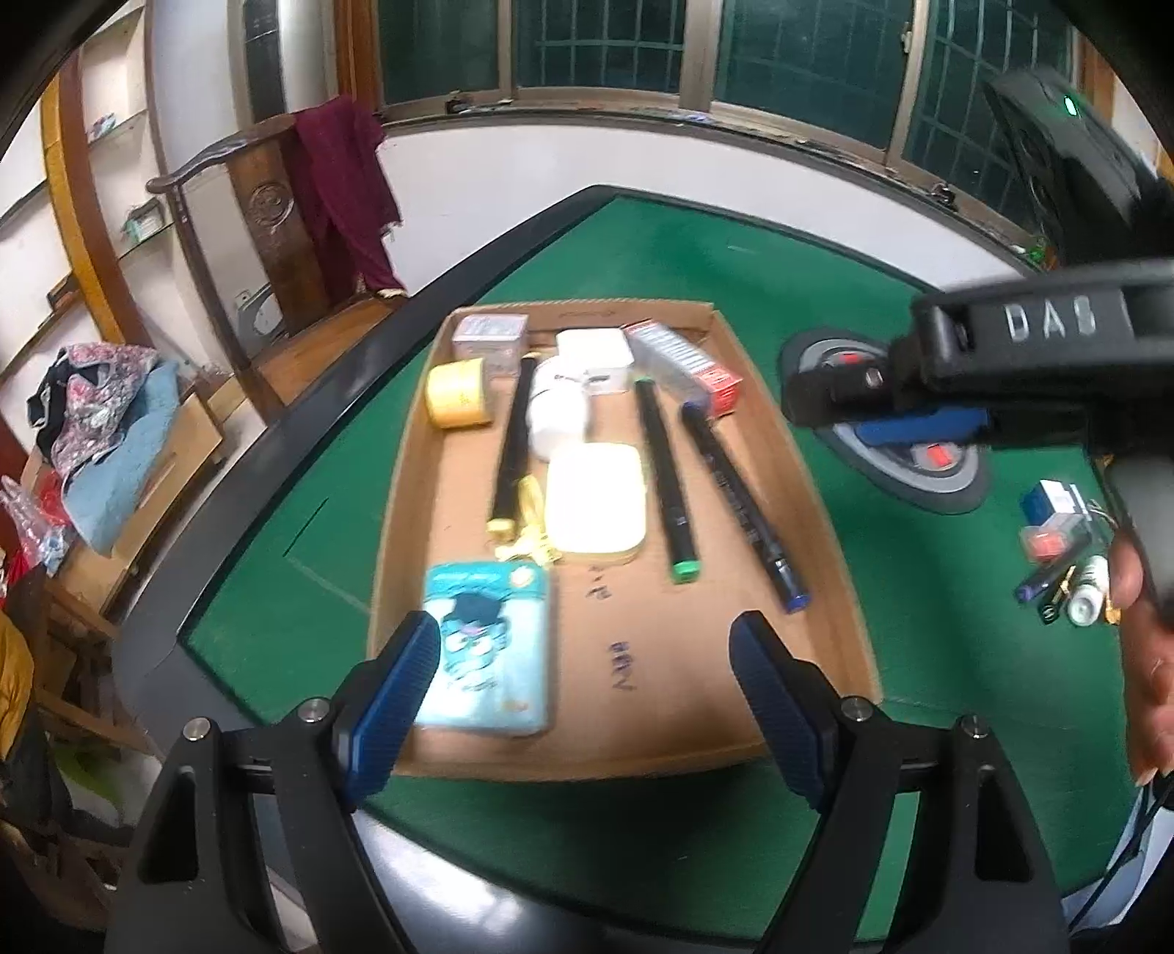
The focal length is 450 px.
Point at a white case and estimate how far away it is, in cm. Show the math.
Location: (596, 505)
Opposite edges: (546, 499), (646, 499)
Size in pixels = 646 - 546 = 100 px
Real size ≈ 4.9 cm
Depth = focal length · real size / size in pixels = 450 · 4.9 / 100 = 22.1 cm
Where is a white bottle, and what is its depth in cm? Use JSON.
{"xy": [557, 410], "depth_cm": 24.3}
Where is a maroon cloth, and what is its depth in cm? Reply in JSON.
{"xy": [338, 191], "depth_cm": 68.3}
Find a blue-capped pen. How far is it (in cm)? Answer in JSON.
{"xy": [742, 500], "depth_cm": 23.8}
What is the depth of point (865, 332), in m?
0.40
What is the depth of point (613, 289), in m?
0.41
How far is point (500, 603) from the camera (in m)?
0.19
